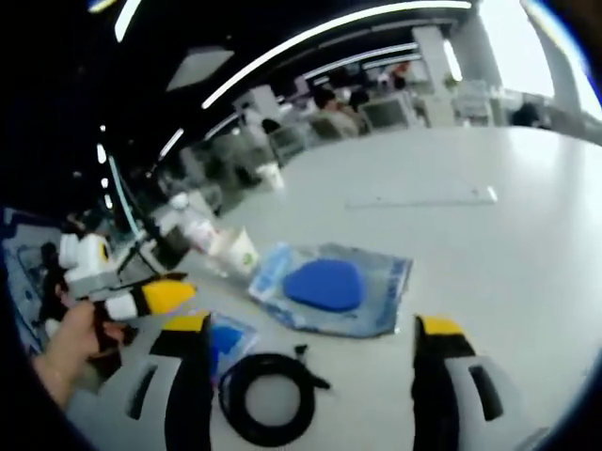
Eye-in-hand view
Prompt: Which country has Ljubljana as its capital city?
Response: Ljubljana is the capital of Slovenia.

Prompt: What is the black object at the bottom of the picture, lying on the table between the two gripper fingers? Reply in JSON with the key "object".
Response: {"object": "coiled black cable"}

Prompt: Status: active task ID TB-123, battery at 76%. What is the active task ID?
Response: TB-123

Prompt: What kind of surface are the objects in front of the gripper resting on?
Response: A white tabletop

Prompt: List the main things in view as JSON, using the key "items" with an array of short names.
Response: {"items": ["gripper fingers", "coiled black cable", "plastic packet", "blue object", "paper cup", "bottle", "hand", "table", "ceiling lights"]}

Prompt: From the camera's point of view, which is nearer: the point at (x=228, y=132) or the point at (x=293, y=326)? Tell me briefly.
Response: Should be the point at (x=293, y=326).

